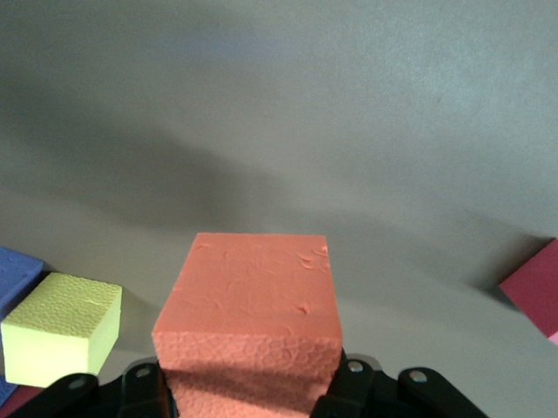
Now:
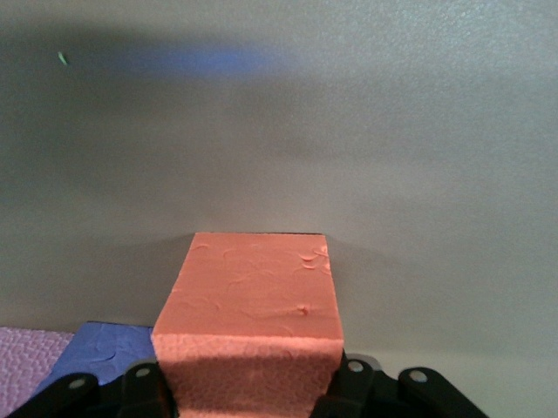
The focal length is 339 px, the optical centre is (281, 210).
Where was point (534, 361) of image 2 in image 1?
hidden
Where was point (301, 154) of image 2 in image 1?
[123, 170]
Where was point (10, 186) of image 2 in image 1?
out of view
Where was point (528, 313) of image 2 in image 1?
hidden
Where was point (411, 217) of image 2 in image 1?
[185, 222]
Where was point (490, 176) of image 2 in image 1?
[230, 211]
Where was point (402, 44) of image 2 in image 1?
[181, 130]
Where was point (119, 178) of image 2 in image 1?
[10, 153]
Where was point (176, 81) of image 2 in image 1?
[55, 112]
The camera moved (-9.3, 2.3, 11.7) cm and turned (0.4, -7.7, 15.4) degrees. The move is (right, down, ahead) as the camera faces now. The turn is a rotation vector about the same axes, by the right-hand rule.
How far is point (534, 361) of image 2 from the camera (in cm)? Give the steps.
Match in image 1: hidden, so can't triangulate
Depth by eye: about 19.5 cm
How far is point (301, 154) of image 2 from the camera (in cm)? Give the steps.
Match in image 1: (123, 170)
Lens distortion: small
Corrected for the turn = (123, 170) rotated by (-0.4, 7.7, -15.4) degrees = (171, 210)
Disparity in x = 171 - 301 = -130 px
Pixels from centre = 171 - 281 = -110 px
Depth = (focal length * move right - pixels from centre * move ahead) / disparity = (339 * (-9.3) - (-110) * 11.7) / (-130) = (-3152.7 - (-1287)) / (-130) = -1865.7 / (-130) = 14.4 cm
